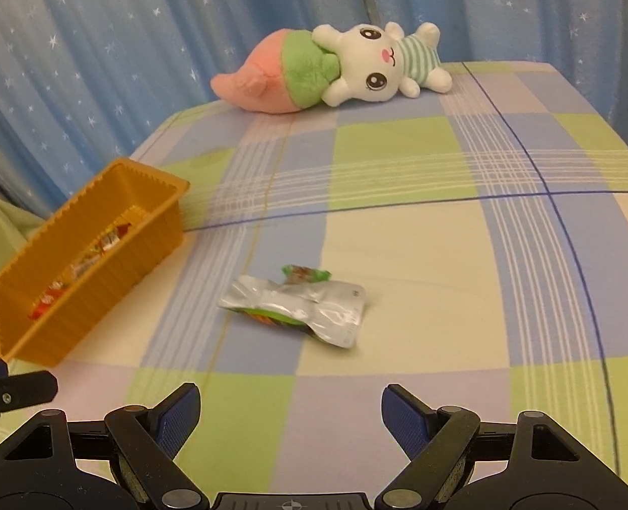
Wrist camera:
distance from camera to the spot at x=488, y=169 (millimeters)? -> 355
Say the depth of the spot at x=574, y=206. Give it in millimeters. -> 292
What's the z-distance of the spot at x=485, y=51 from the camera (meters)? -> 0.608
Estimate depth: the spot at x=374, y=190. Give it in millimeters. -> 376
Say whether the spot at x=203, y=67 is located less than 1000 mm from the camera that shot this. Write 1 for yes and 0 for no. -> 1
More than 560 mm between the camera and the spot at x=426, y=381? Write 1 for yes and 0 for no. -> 0
